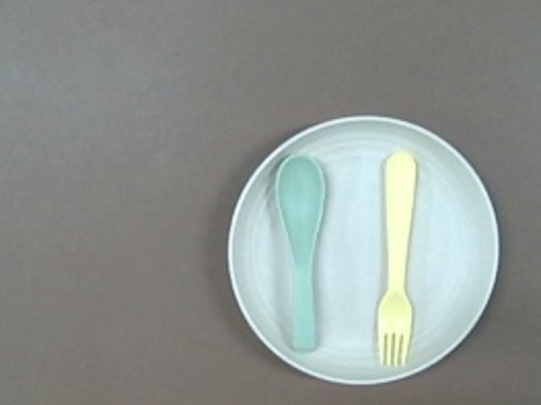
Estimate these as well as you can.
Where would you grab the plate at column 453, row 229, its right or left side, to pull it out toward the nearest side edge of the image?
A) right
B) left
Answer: A)
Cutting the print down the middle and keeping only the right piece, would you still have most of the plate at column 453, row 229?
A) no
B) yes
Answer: B)
